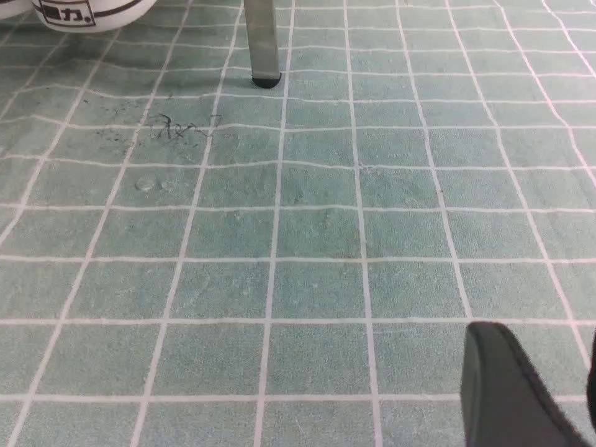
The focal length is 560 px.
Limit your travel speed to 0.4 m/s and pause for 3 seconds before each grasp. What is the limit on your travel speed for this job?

0.4 m/s

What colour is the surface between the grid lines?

It is a muted green.

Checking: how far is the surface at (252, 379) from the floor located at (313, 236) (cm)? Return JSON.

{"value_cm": 9.3}

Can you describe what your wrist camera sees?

I see a wide surface covered in a grid of pale lines, with a few dark, thread-like marks towards the upper left. A metal leg with a dark foot stands near the top, and part of a rounded white object shows in the top left corner. A dark, ridged part, probably my gripper, is at the lower right.

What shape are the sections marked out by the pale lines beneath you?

They look like squares or rectangles.

